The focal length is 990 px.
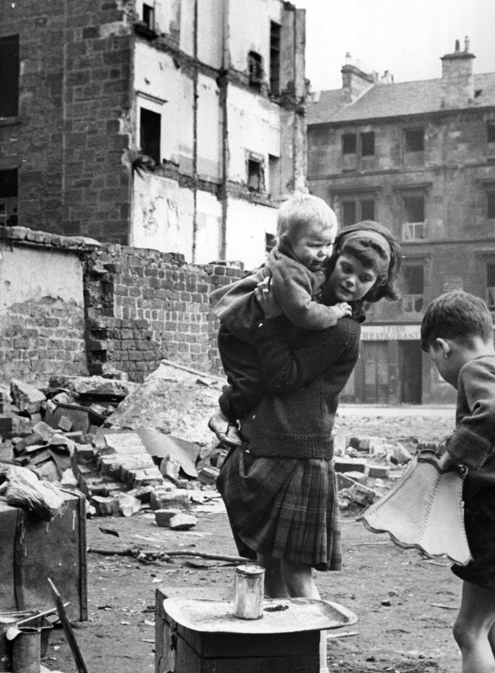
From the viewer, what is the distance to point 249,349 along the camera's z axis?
3808 millimetres

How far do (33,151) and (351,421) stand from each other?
30.8 ft

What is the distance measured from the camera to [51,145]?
21928 mm

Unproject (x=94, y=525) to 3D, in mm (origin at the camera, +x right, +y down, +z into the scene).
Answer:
(-1345, 1656, 8695)

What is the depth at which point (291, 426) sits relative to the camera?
368 centimetres

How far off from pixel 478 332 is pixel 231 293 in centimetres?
104

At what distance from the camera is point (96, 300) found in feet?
51.0

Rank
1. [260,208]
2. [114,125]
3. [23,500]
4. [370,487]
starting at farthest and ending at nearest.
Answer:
1. [260,208]
2. [114,125]
3. [370,487]
4. [23,500]

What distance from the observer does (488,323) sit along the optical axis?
3.39 meters

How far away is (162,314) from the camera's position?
17147mm

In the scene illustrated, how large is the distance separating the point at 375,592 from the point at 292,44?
21.9 meters

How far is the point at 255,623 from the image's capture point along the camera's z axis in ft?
10.7

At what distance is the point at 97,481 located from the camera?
1028cm

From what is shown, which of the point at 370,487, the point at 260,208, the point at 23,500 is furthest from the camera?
the point at 260,208

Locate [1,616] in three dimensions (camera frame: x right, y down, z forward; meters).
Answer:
(-0.88, 1.00, 3.54)

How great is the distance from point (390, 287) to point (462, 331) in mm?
582

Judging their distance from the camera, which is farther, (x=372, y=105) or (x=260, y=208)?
(x=372, y=105)

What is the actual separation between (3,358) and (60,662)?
9.18 m

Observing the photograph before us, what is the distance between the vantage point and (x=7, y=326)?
44.6ft

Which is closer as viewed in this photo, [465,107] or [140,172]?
[140,172]

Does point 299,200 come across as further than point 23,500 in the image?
No

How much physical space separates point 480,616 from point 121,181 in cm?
1889

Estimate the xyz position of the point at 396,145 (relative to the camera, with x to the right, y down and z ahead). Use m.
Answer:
(5.62, -7.22, 37.12)
